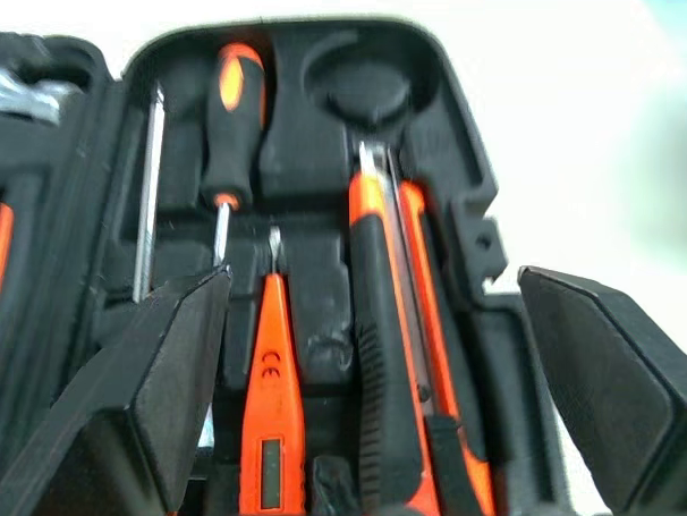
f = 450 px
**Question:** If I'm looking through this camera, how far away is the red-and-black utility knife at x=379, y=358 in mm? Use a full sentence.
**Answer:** In camera coordinates, the red-and-black utility knife at x=379, y=358 has a depth of 131 mm.

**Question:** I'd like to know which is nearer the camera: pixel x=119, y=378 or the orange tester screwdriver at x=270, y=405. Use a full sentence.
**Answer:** Between pixel x=119, y=378 and the orange tester screwdriver at x=270, y=405, the one that comes first in depth is pixel x=119, y=378.

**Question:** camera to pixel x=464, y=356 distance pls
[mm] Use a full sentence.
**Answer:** Pixel x=464, y=356 is at a depth of 137 mm.

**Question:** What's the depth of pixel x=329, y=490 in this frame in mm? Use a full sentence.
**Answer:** The z-distance from the camera to pixel x=329, y=490 is 121 mm.

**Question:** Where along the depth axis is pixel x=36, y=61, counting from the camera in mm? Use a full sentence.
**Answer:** The camera is separated from pixel x=36, y=61 by 202 mm.

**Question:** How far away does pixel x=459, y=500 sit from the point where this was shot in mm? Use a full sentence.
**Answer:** The image puts pixel x=459, y=500 at a depth of 111 mm.

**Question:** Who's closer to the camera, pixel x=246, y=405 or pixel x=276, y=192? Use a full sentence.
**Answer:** Between pixel x=246, y=405 and pixel x=276, y=192, the one closer to the camera is pixel x=246, y=405.

